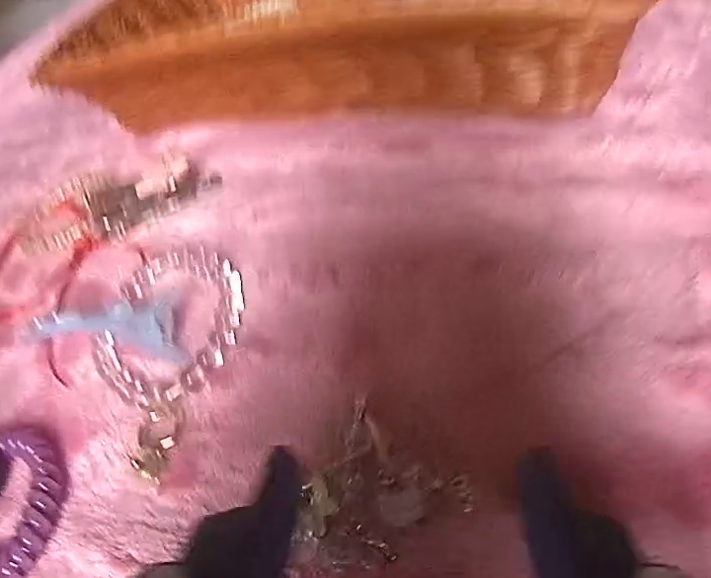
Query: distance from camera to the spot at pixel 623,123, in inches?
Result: 8.0 inches
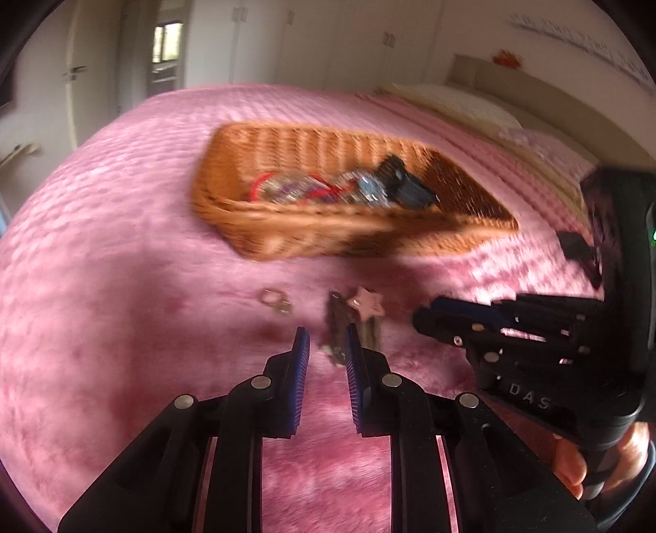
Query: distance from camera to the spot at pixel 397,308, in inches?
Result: 6.8 inches
